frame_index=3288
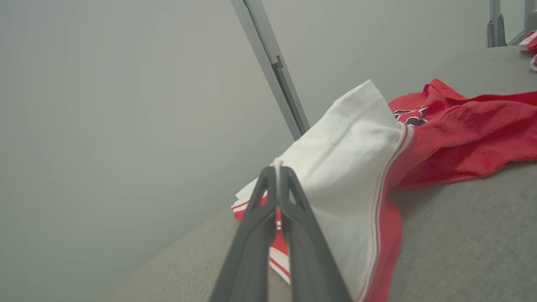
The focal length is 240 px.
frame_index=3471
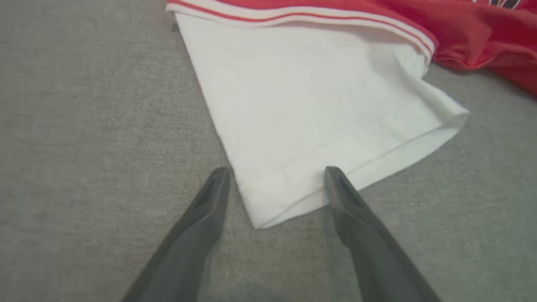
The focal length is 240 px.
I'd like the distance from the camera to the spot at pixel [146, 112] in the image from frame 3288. 54.9 centimeters, roughly.
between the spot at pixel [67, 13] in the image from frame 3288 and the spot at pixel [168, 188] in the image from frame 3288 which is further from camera The more distant is the spot at pixel [168, 188] in the image from frame 3288.
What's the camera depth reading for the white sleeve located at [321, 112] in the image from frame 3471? About 11.7 centimeters.
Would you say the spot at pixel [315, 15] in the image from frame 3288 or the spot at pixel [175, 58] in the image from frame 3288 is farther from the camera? The spot at pixel [315, 15] in the image from frame 3288 lies farther out.
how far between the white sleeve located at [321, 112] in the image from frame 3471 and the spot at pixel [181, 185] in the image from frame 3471 About 7.1 centimeters apart.
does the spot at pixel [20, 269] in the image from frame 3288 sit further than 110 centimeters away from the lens no
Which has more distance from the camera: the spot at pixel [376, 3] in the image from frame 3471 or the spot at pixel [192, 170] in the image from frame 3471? My answer is the spot at pixel [376, 3] in the image from frame 3471.
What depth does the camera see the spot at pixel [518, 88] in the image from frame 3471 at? 15.4 centimeters from the camera.
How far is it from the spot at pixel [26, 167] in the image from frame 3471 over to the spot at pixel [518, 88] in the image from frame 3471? About 28.1 centimeters.
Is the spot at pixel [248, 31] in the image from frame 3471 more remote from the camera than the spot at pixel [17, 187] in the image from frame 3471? yes
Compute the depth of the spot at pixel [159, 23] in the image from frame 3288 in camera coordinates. Depth: 50.8 centimeters.
